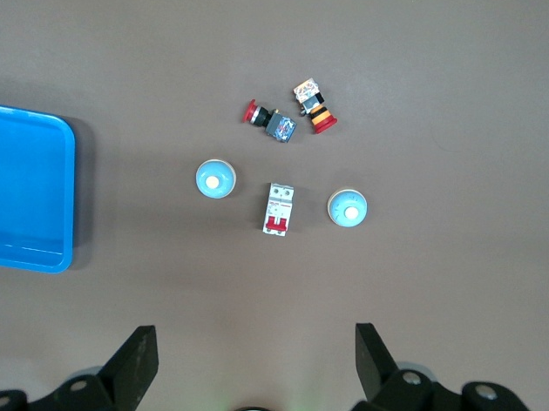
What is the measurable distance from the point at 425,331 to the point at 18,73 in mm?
815

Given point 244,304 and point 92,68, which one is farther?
point 244,304

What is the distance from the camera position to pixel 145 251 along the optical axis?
0.593 metres

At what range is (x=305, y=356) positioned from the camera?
640mm

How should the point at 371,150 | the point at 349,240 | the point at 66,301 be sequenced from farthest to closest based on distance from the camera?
1. the point at 66,301
2. the point at 349,240
3. the point at 371,150

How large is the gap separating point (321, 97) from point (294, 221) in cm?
20.5

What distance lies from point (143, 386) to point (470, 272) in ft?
2.004

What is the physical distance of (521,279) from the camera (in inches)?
23.36

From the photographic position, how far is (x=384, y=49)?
0.506 meters

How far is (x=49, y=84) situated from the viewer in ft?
1.726

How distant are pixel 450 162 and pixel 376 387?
51.6 centimetres

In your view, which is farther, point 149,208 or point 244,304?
point 244,304

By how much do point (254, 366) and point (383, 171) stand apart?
1.431 ft

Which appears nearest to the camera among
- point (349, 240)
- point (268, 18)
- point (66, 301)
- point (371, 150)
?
point (268, 18)

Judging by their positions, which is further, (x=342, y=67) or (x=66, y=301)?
(x=66, y=301)

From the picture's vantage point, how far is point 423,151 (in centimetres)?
54.2

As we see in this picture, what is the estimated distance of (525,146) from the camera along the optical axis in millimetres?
537

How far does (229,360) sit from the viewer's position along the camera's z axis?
64.5 centimetres

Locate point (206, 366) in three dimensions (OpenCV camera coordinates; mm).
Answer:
(-132, 312, 649)

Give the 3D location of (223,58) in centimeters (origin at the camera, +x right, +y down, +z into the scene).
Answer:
(-7.7, -22.3, 51.3)

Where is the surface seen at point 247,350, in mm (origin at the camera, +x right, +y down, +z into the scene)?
(-50, 276, 639)

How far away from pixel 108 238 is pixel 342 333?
45.8 centimetres

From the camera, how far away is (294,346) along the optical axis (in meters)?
0.635
